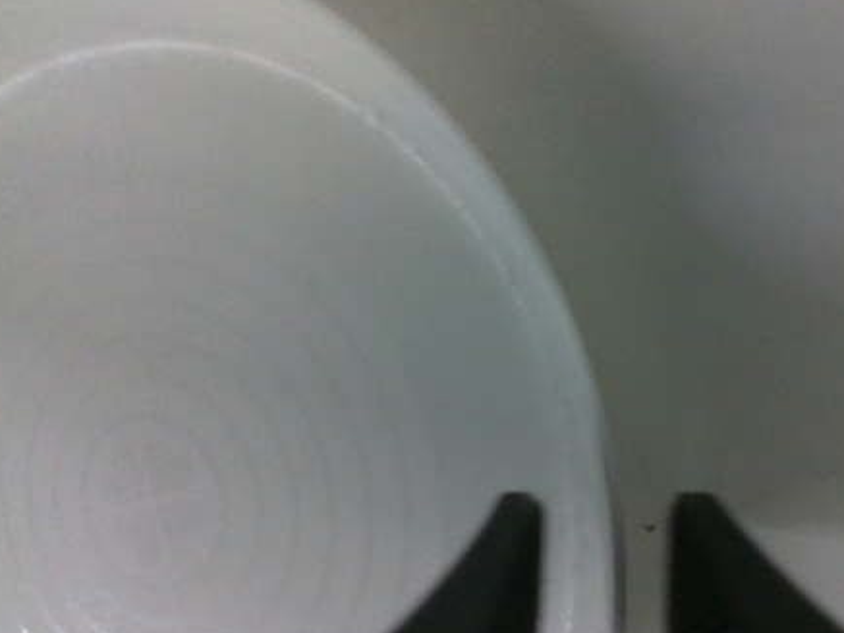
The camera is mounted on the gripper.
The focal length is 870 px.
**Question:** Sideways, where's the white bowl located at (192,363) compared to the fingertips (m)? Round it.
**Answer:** 0.06m to the left

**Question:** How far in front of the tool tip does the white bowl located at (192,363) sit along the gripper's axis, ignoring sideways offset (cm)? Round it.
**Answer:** roughly 3cm

